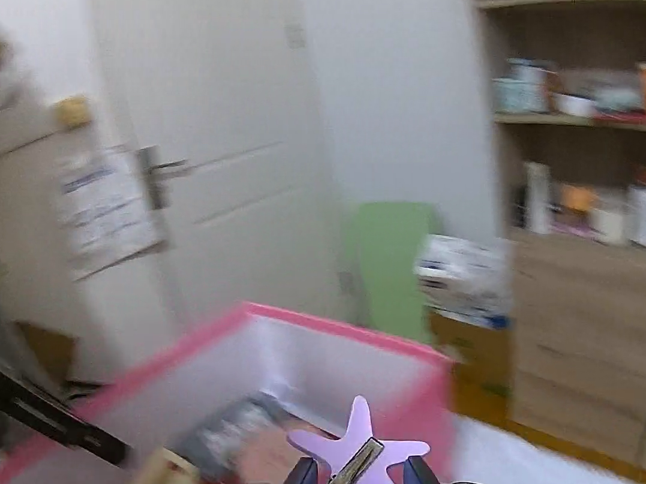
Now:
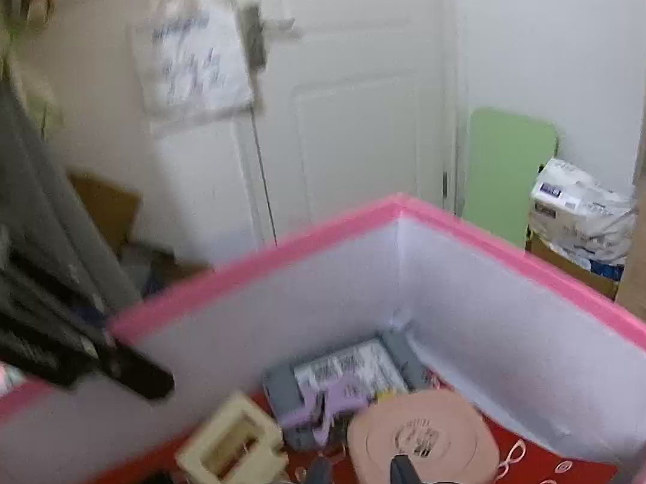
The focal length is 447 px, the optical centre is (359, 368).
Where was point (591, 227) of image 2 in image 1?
[479, 288]
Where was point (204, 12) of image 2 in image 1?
[108, 161]
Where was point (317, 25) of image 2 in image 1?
[205, 158]
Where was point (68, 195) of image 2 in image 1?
[16, 339]
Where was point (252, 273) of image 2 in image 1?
[159, 370]
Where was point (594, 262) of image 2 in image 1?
[491, 319]
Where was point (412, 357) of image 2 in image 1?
[281, 411]
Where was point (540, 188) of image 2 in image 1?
[424, 264]
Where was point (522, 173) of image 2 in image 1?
[404, 255]
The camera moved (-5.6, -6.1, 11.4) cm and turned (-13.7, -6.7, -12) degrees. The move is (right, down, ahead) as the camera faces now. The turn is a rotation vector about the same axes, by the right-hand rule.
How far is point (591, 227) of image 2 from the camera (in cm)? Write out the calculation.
Same point in image 1: (479, 288)
Lens distortion: too large to triangulate
Depth ~ 107.3 cm
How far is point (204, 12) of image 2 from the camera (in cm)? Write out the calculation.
Same point in image 1: (108, 161)
Lens distortion: too large to triangulate
Depth ~ 78.1 cm
